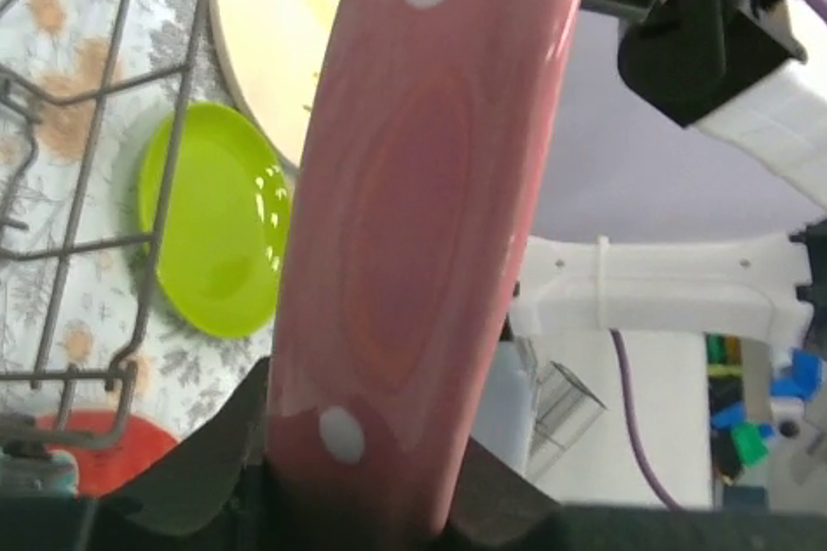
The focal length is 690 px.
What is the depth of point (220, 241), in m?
0.45
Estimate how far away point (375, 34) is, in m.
0.07
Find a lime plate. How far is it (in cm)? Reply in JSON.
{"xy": [229, 201], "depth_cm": 46.0}
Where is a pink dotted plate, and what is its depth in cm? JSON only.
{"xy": [435, 108], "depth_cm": 7.2}
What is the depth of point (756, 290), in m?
0.44
